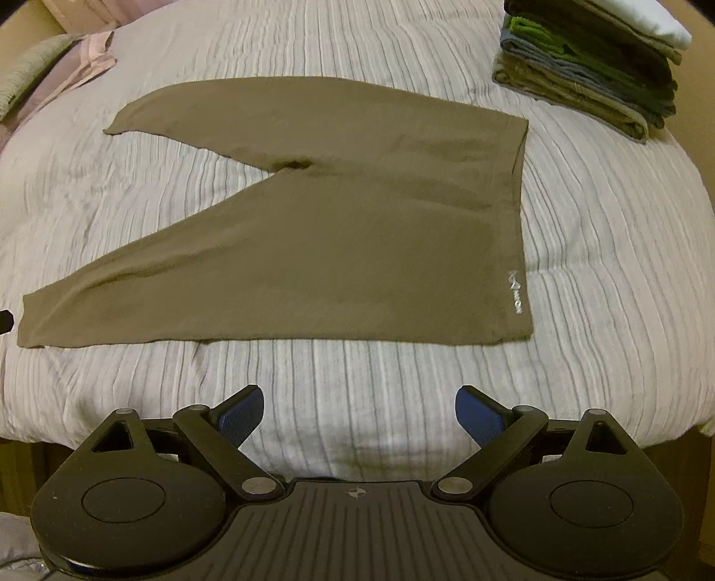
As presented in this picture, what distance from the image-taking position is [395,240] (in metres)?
0.350

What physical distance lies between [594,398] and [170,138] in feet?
2.362

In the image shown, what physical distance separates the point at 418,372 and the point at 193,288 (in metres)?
0.275

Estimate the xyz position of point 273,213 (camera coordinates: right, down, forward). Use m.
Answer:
(-0.091, -0.125, 0.384)

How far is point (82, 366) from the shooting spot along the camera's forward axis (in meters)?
0.375

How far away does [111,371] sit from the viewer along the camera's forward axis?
356 mm

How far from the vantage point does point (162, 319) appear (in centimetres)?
37.0

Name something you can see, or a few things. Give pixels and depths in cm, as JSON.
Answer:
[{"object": "bed", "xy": [581, 277], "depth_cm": 31.1}]

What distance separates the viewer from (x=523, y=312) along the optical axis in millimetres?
311

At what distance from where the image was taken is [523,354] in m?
0.309

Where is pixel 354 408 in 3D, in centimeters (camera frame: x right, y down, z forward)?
(0.5, 8.4, 30.6)

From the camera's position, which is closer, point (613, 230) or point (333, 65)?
point (613, 230)

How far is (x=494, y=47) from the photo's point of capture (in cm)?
42.2

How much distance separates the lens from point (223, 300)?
1.189ft

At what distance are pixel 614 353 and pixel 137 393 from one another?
1.761 ft

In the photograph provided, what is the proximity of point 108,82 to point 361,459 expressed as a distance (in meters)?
1.094

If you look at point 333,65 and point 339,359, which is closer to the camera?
point 339,359
